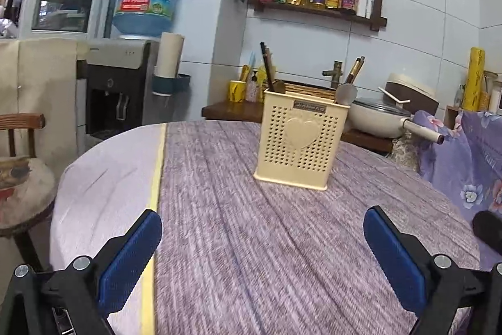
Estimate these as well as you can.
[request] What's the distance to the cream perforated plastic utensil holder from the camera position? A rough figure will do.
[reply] 0.41 m
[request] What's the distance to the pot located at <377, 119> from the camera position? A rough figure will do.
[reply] 0.89 m
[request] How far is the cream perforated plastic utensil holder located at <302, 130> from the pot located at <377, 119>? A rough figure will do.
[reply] 0.61 m
